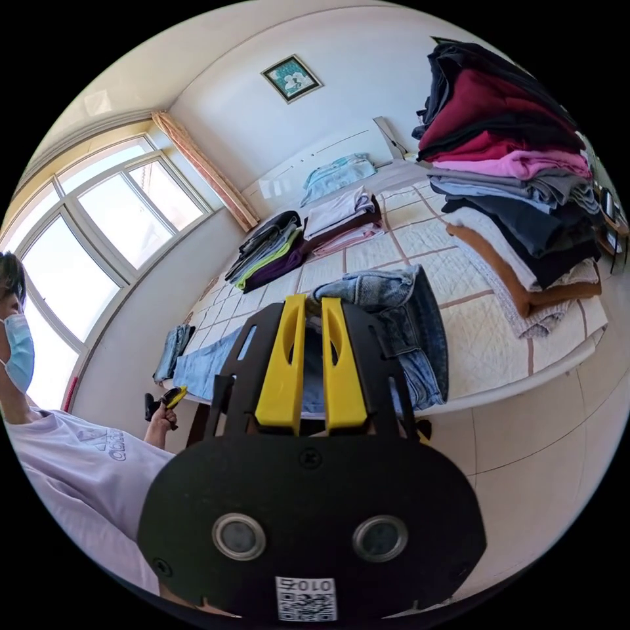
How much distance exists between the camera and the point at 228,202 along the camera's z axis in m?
2.024

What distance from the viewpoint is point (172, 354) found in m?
0.976

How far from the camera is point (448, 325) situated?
0.336 metres

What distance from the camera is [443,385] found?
28.1 cm

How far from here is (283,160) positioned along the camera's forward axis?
6.136 ft

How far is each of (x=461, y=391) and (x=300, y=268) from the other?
774 millimetres

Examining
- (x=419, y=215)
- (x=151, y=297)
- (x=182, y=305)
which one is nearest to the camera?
(x=419, y=215)

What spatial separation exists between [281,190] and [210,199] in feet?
3.429

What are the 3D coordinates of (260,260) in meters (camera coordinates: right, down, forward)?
(-0.261, -0.305, 0.869)

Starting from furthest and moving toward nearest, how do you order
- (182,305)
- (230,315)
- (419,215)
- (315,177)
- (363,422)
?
1. (315,177)
2. (182,305)
3. (230,315)
4. (419,215)
5. (363,422)

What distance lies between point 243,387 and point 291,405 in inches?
0.83

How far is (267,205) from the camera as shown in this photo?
92.71 inches

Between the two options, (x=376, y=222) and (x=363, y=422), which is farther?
(x=376, y=222)

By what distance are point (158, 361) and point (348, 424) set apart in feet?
5.843

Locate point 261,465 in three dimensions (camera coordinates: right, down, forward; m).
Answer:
(-0.015, 0.042, 0.043)

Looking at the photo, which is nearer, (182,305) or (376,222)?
(376,222)

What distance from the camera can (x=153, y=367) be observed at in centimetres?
117.0

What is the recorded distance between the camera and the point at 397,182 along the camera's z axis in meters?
1.000

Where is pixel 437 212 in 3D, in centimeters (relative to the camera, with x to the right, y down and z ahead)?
(51.1, -44.6, 57.9)

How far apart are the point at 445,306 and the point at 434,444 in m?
0.735

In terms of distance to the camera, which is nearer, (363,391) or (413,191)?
(363,391)

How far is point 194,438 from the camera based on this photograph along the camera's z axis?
134.5 cm

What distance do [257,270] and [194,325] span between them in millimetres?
738
